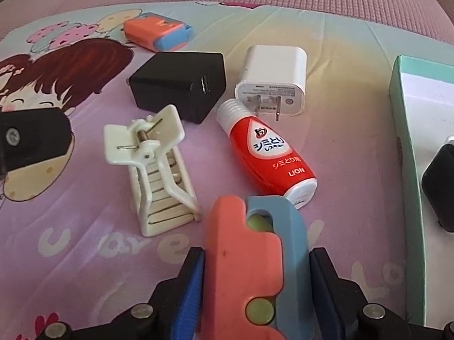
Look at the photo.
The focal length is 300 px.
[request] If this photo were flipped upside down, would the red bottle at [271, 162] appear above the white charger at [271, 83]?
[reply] yes
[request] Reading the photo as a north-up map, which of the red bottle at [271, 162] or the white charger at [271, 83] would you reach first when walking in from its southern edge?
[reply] the red bottle
